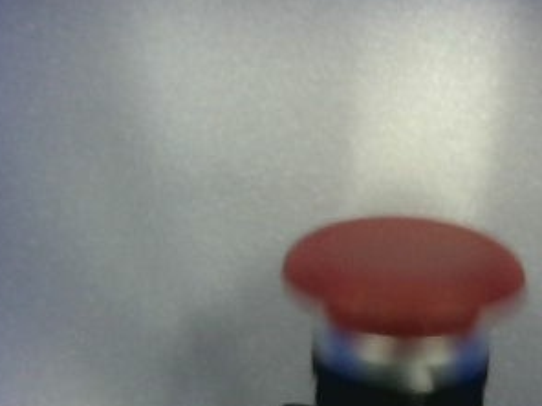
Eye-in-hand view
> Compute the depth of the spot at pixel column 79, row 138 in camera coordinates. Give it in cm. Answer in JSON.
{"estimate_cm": 16.2}
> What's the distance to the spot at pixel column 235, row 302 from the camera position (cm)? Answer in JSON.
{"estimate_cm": 16.6}
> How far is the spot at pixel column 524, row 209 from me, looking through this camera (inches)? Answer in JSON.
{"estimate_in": 6.2}
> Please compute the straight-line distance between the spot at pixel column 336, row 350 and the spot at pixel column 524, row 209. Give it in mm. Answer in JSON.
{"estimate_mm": 47}
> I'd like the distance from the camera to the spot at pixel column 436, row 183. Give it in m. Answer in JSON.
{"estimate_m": 0.159}
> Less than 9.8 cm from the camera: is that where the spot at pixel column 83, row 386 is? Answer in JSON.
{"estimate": false}
